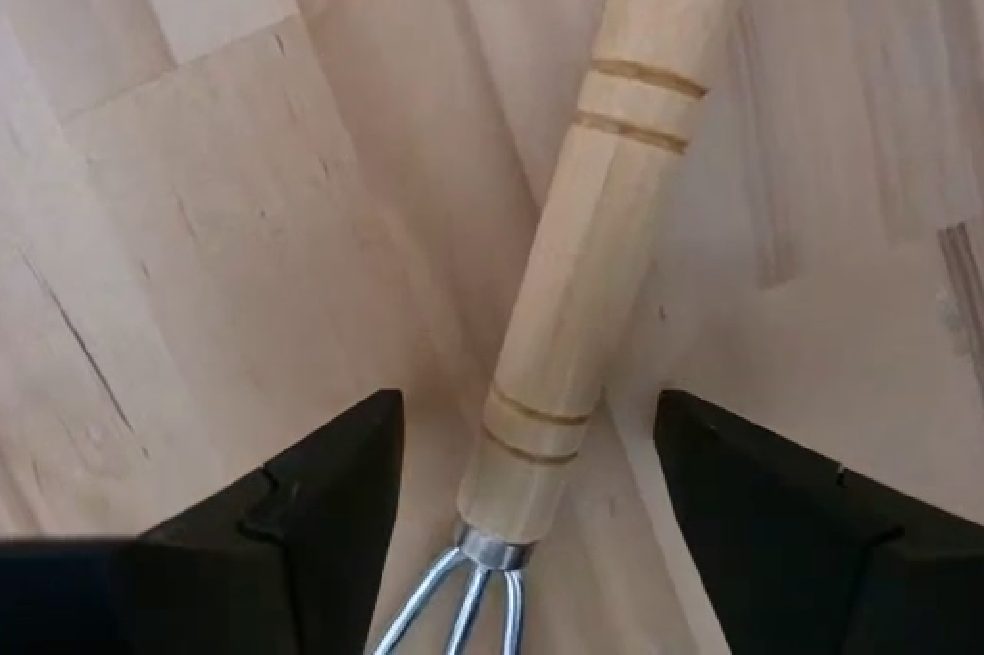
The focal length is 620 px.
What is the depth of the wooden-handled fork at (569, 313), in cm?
9.6
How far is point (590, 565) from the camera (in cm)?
11.5
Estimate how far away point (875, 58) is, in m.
0.094
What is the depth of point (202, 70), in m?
0.101
